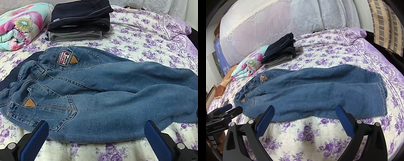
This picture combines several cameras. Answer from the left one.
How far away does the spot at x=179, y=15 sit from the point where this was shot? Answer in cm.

About 69.2 cm

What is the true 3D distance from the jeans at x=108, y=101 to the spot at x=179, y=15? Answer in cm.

About 102.1 cm

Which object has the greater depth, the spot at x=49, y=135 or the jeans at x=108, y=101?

The jeans at x=108, y=101

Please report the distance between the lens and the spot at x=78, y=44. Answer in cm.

About 42.6 cm

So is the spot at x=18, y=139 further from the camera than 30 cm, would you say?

No

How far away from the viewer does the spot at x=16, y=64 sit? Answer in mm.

About 287 mm

